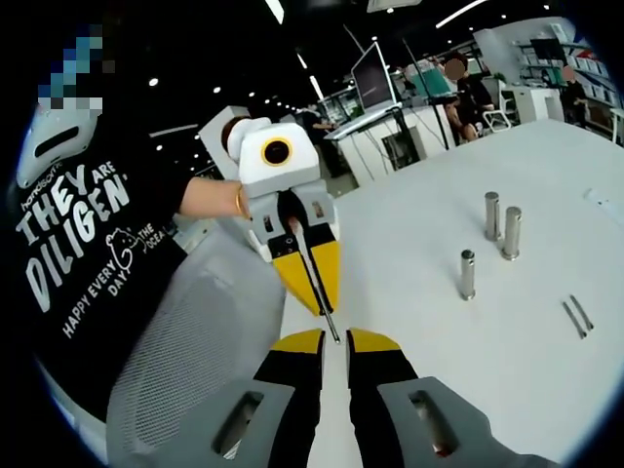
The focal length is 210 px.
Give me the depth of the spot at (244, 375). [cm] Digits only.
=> 24.3
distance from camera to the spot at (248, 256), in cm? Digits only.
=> 36.6
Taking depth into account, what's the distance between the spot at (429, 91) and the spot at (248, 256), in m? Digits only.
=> 1.868
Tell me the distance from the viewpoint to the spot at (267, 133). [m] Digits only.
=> 0.154
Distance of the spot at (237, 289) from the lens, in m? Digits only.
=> 0.326
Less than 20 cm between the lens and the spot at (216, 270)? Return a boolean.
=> false
